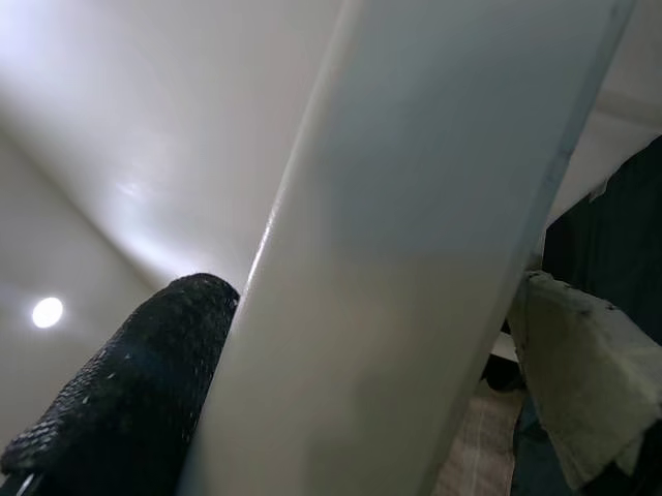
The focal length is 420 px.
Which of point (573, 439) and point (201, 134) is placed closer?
point (573, 439)

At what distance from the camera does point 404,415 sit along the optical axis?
0.201 feet

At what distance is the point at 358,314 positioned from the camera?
6.1 centimetres

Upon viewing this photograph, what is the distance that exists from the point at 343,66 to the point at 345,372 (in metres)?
0.045

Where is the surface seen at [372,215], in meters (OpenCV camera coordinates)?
(0.005, -0.004, 0.061)

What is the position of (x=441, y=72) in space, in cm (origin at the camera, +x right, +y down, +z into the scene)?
(1.5, -2.5, 6.0)

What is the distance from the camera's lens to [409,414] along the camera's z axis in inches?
2.42

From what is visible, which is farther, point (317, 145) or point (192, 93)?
point (192, 93)

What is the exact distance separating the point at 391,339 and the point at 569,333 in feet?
0.115

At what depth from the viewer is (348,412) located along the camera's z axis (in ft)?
0.201

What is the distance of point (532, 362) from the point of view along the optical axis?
3.38 inches

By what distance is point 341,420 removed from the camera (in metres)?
0.061

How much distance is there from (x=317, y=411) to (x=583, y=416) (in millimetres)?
45

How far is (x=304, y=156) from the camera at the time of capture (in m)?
0.064

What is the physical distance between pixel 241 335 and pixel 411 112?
0.041 metres

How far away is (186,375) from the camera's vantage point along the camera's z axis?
6.6cm

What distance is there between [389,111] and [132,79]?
0.900 metres

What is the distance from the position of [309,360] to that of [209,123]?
2.752 feet

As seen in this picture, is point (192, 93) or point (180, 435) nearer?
point (180, 435)

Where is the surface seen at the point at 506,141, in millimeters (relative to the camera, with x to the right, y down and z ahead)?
(25, -15, 60)

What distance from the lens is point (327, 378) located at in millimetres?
61
